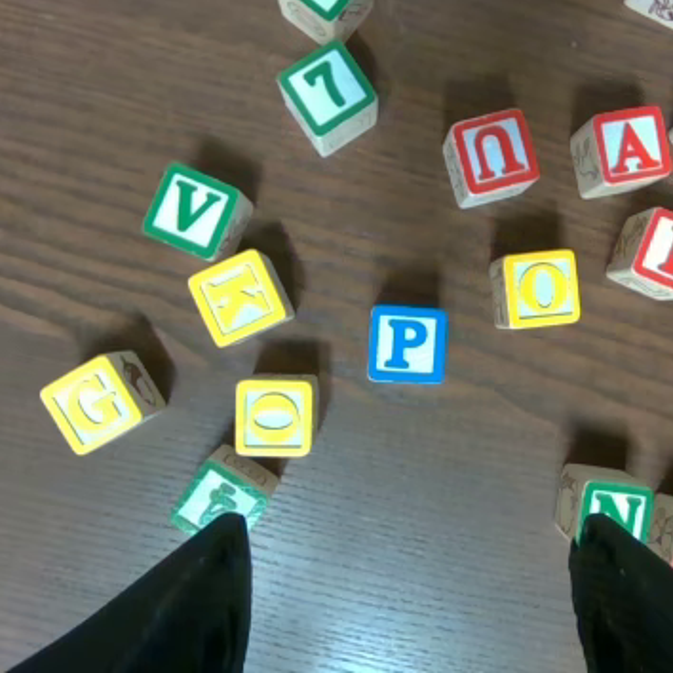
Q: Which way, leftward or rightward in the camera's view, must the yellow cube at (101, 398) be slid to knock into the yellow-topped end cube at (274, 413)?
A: Rightward
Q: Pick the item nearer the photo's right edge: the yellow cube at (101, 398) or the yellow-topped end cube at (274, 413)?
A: The yellow-topped end cube
